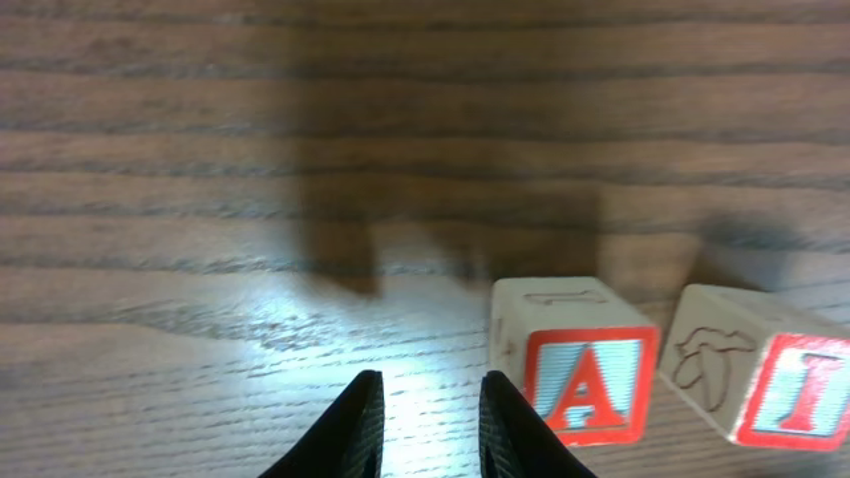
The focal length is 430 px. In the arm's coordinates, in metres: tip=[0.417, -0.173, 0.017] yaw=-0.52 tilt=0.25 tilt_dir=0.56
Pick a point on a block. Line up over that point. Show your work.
Block: at (574, 340)
Spot straight below the gripper: (414, 340)
Gap right in the image ≈ 0.031 m
Gap up in the image ≈ 0.013 m
Image right, in the arm's axes = (cos(yaw), sin(yaw)) = (cos(-0.52), sin(-0.52)) = (0.868, -0.497)
Image up, in the arm's axes = (-sin(yaw), cos(yaw)) = (0.497, 0.868)
Move = gap right × image right + gap up × image up = 0.031 × (0.868, -0.497) + 0.013 × (0.497, 0.868) = (0.033, -0.004) m
New position = tip + move = (0.417, -0.173) + (0.033, -0.004) = (0.450, -0.177) m
Length of the move = √(0.033² + (-0.004)²) = 0.033 m
Lined up before moving (within 0.02 m)? 0.033 ≥ 0.02, so no
